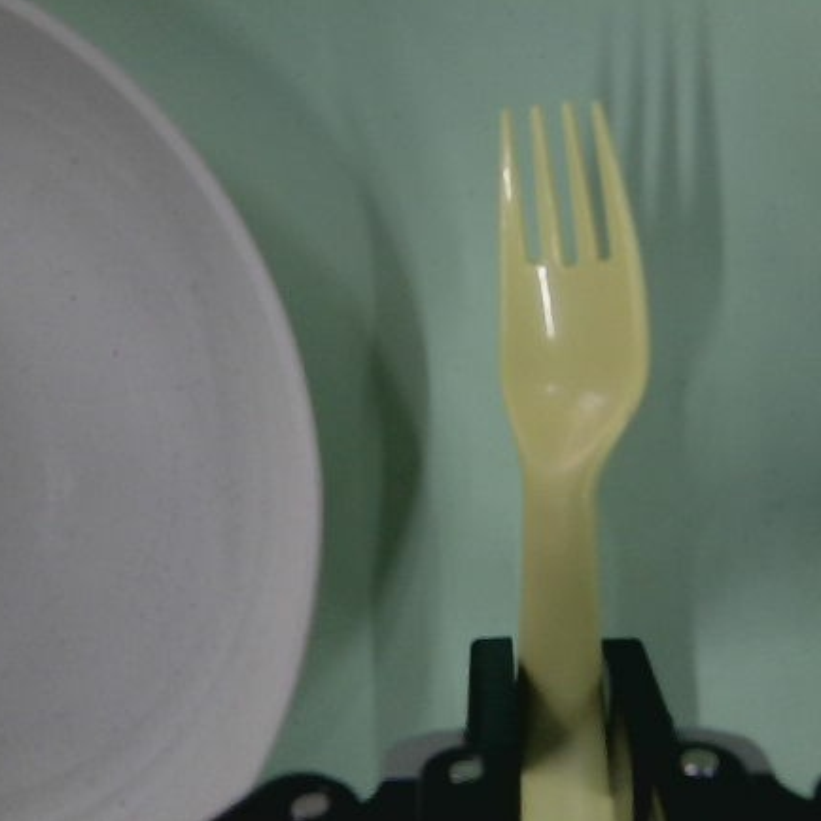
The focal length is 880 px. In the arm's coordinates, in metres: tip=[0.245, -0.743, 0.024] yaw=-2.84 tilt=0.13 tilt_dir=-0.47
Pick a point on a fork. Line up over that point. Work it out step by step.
Fork: pixel (574, 301)
Spot straight below the gripper: (557, 695)
Gap right in the picture ~ 0.005 m
Gap up in the picture ~ 0.072 m
Picture right, in the arm's axes = (cos(yaw), sin(yaw)) = (cos(-2.84), sin(-2.84)) = (-0.955, -0.297)
Picture up, in the arm's axes = (-sin(yaw), cos(yaw)) = (0.297, -0.955)
Move = gap right * picture right + gap up * picture up = 0.005 * (-0.955, -0.297) + 0.072 * (0.297, -0.955) = (0.017, -0.070) m
Goal = tip + move = (0.245, -0.743) + (0.017, -0.070) = (0.262, -0.813) m
Length of the move = sqrt(0.017**2 + (-0.070)**2) = 0.072 m
Lined up to begin with (within 0.02 m)? 0.072 >= 0.02, so no
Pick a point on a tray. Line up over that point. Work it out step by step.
Tray: pixel (772, 63)
Spot straight below the gripper: (557, 695)
Gap right in the picture ~ 0.042 m
Gap up in the picture ~ 0.116 m
Picture right, in the arm's axes = (cos(yaw), sin(yaw)) = (cos(-2.84), sin(-2.84)) = (-0.955, -0.297)
Picture up, in the arm's axes = (-sin(yaw), cos(yaw)) = (0.297, -0.955)
Move = gap right * picture right + gap up * picture up = 0.042 * (-0.955, -0.297) + 0.116 * (0.297, -0.955) = (-0.006, -0.123) m
Goal = tip + move = (0.245, -0.743) + (-0.006, -0.123) = (0.239, -0.866) m
Length of the move = sqrt((-0.006)**2 + (-0.123)**2) = 0.123 m
Lined up to begin with (within 0.02 m)? 0.123 >= 0.02, so no
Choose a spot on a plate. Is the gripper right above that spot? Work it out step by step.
Plate: pixel (112, 470)
Spot straight below the gripper: (557, 695)
Gap right in the picture ~ -0.091 m
Gap up in the picture ~ 0.040 m
Picture right, in the arm's axes = (cos(yaw), sin(yaw)) = (cos(-2.84), sin(-2.84)) = (-0.955, -0.297)
Picture up, in the arm's axes = (-sin(yaw), cos(yaw)) = (0.297, -0.955)
Move = gap right * picture right + gap up * picture up = -0.091 * (-0.955, -0.297) + 0.040 * (0.297, -0.955) = (0.099, -0.011) m
Goal = tip + move = (0.245, -0.743) + (0.099, -0.011) = (0.344, -0.754) m
Length of the move = sqrt(0.099**2 + (-0.011)**2) = 0.100 m
Lined up (within 0.02 m)? 0.100 >= 0.02, so no
